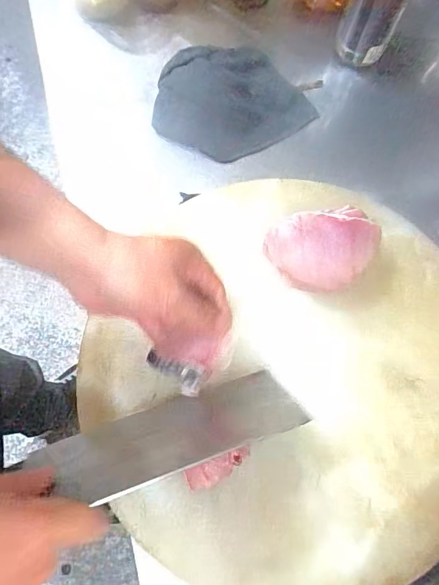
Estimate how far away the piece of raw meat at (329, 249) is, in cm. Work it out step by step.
Opposite edges: (263, 247), (378, 247)
Real size: about 11.3 cm
Size in pixels = 378 - 263 = 115 px
Focal length: about 430 px
Distance from the camera = focal length * real size / size in pixels = 430 * 11.3 / 115 = 42.3 cm
